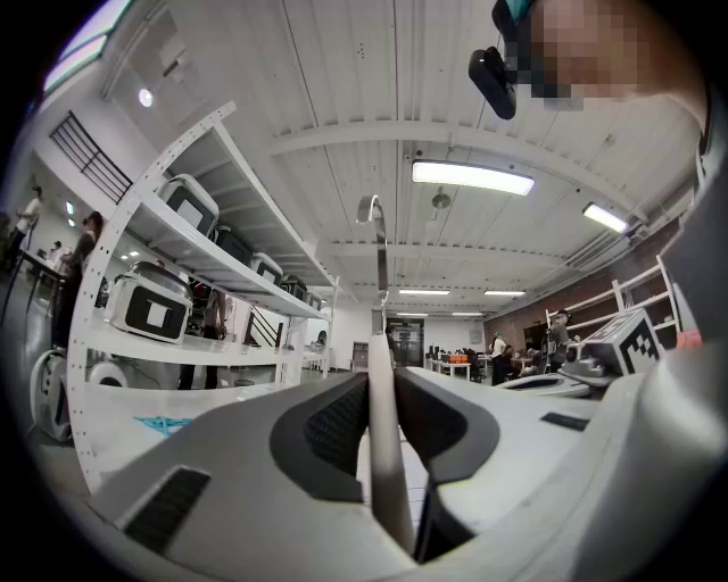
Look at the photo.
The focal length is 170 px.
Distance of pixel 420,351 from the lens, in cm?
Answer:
426 cm.
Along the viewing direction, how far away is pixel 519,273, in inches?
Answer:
Looks like 116 in.
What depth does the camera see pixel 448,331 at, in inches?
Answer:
I'd estimate 171 in.
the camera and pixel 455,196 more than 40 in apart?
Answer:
Yes
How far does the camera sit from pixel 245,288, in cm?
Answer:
That's 98 cm.
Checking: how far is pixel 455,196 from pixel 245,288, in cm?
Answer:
That's roughly 220 cm.
